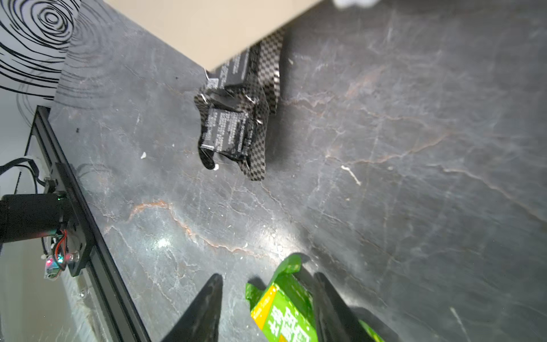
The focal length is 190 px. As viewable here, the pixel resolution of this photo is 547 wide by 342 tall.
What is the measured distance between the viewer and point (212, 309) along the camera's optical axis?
78 millimetres

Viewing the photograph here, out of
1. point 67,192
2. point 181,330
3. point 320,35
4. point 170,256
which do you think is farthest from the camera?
point 67,192

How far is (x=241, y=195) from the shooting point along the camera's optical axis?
0.161m

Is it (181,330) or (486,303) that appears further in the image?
(486,303)

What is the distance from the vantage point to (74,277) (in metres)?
0.291

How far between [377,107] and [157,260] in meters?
0.245

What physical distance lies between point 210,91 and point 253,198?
0.090 metres

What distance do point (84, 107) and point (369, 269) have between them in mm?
462

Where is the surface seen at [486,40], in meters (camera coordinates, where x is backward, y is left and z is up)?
(-0.096, -0.110, 0.060)

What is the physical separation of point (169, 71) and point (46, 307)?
450 mm

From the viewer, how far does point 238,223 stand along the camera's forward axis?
161 mm

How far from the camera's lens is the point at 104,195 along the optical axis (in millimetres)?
275

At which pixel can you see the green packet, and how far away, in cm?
(284, 307), 11.7 cm

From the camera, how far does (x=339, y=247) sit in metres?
0.122

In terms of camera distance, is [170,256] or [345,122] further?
[170,256]

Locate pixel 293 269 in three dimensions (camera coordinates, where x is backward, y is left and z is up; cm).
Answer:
(-12.7, -1.7, -6.2)

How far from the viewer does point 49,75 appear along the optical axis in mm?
438

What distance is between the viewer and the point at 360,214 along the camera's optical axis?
0.386 feet
